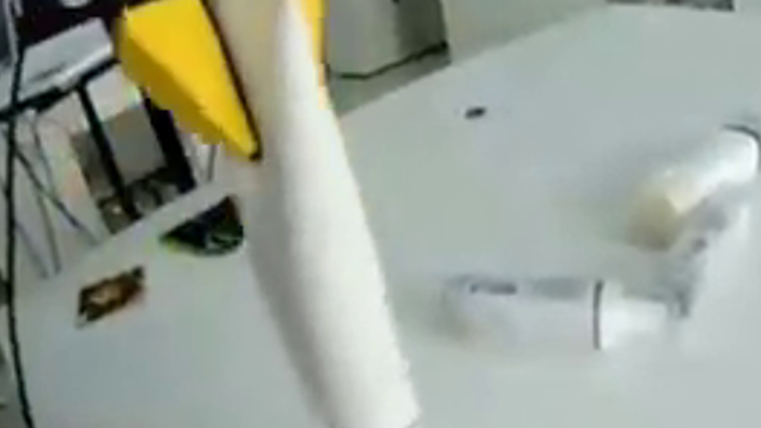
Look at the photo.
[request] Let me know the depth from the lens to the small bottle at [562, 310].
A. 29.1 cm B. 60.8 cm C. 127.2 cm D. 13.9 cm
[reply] A
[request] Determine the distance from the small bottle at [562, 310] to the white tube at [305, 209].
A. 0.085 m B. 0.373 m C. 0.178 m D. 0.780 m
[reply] C
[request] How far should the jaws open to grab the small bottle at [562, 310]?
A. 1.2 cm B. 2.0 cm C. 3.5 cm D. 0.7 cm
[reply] C
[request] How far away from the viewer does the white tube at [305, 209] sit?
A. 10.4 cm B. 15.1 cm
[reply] B
